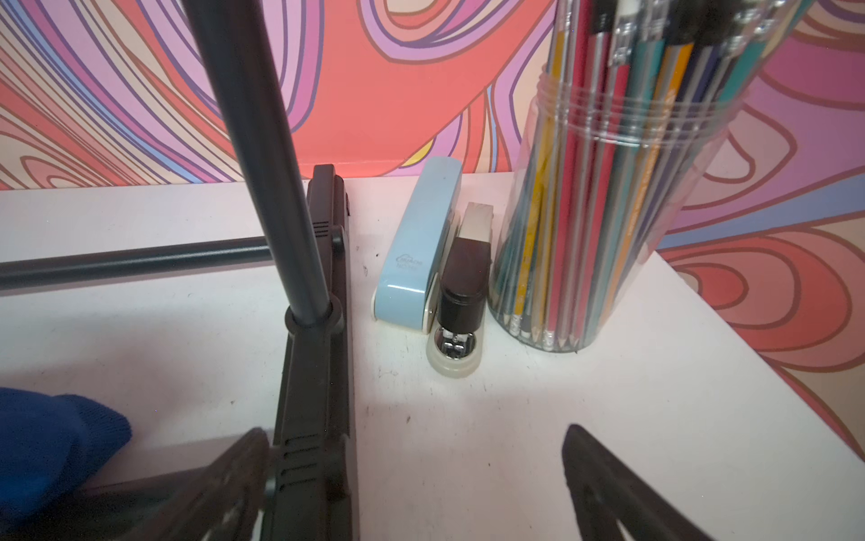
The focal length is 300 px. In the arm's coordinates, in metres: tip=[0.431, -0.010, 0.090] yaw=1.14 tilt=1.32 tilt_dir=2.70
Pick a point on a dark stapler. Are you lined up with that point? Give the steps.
Dark stapler: pixel (462, 280)
Where the gripper would land if it went straight down: (413, 514)
Gap right in the image ≈ 0.026 m
Gap up in the image ≈ 0.096 m
Image right, in the arm's axes = (cos(yaw), sin(yaw)) = (cos(1.14), sin(1.14)) = (0.418, 0.909)
Image up, in the arm's axes = (-sin(yaw), cos(yaw)) = (-0.909, 0.418)
Move = gap right * image right + gap up * image up = 0.026 * (0.418, 0.909) + 0.096 * (-0.909, 0.418) = (-0.076, 0.064) m
Goal = tip + move = (0.431, -0.010) + (-0.076, 0.064) = (0.355, 0.054) m
Distance to move = sqrt((-0.076)^2 + 0.064^2) = 0.099 m
Lined up (within 0.02 m)? 0.099 >= 0.02, so no
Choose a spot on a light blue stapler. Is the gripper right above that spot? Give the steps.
Light blue stapler: pixel (417, 262)
Where the gripper would land if it went straight down: (413, 514)
Gap right in the image ≈ -0.001 m
Gap up in the image ≈ 0.118 m
Image right, in the arm's axes = (cos(yaw), sin(yaw)) = (cos(1.14), sin(1.14)) = (0.418, 0.909)
Image up, in the arm's axes = (-sin(yaw), cos(yaw)) = (-0.909, 0.418)
Move = gap right * image right + gap up * image up = -0.001 * (0.418, 0.909) + 0.118 * (-0.909, 0.418) = (-0.108, 0.048) m
Goal = tip + move = (0.431, -0.010) + (-0.108, 0.048) = (0.323, 0.038) m
Distance to move = sqrt((-0.108)^2 + 0.048^2) = 0.118 m
Lined up (within 0.02 m)? 0.118 >= 0.02, so no
